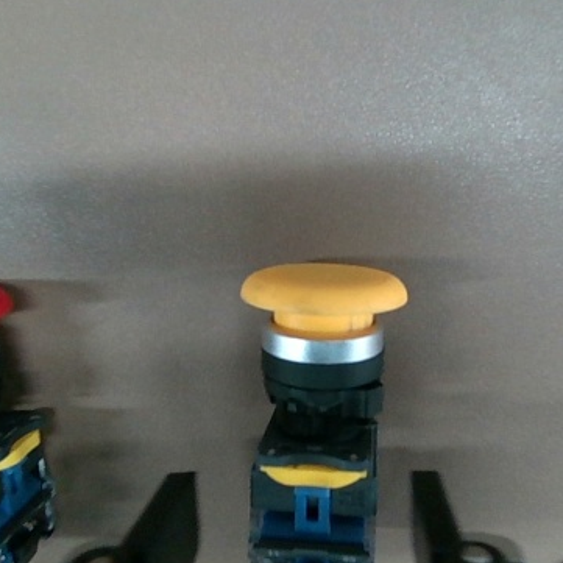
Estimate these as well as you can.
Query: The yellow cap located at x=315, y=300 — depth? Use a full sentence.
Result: Measured from the camera, the yellow cap located at x=315, y=300 is 13.8 centimeters away.
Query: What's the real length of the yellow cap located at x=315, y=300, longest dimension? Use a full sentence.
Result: Based on the photo, the length of the yellow cap located at x=315, y=300 is estimated at 3.8 centimeters.
